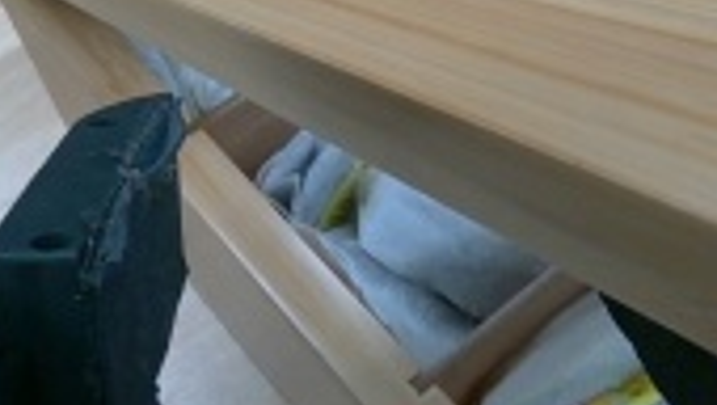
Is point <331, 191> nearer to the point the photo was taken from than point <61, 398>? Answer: No
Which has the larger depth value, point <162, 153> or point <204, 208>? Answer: point <204, 208>
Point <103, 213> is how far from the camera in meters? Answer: 0.085
